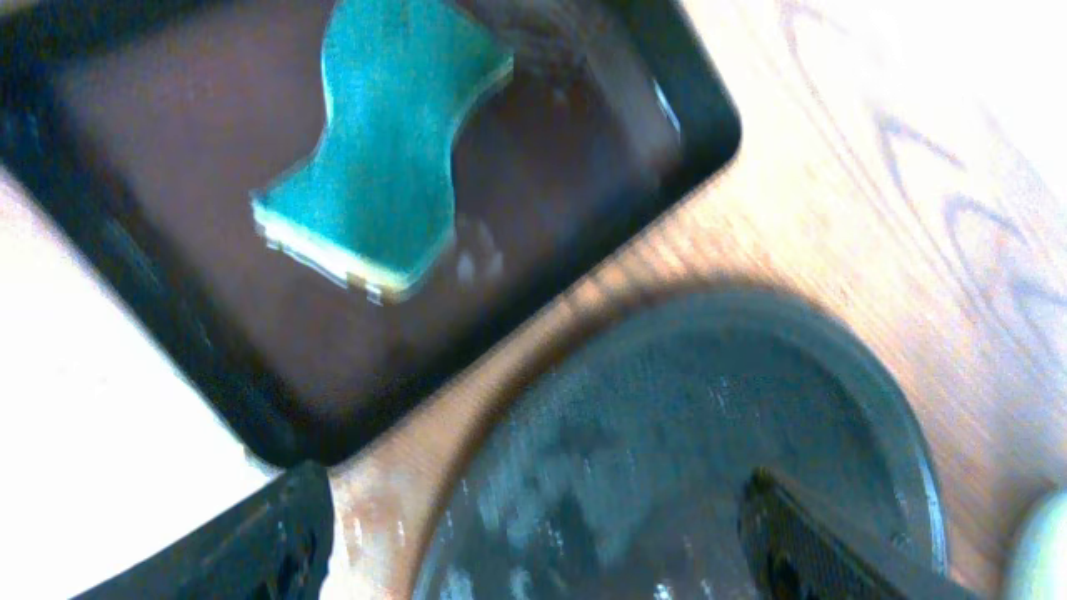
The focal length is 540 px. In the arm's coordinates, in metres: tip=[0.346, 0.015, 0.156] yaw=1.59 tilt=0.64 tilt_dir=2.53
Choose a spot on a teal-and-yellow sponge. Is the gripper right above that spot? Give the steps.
Teal-and-yellow sponge: at (387, 140)
Where the gripper would land: (390, 389)
Offset right in the picture ≈ -0.008 m
Offset up in the picture ≈ 0.102 m
Picture right, in the arm's axes = (cos(yaw), sin(yaw)) = (cos(1.59), sin(1.59)) = (-0.019, 1.000)
Picture up, in the arm's axes = (-sin(yaw), cos(yaw)) = (-1.000, -0.019)
Move = offset right * picture right + offset up * picture up = -0.008 * (-0.019, 1.000) + 0.102 * (-1.000, -0.019) = (-0.102, -0.010) m
Goal = tip + move = (0.346, 0.015) + (-0.102, -0.010) = (0.244, 0.005) m
Length of the move = sqrt((-0.102)^2 + (-0.010)^2) = 0.102 m
Lined up (within 0.02 m)? 0.102 >= 0.02, so no
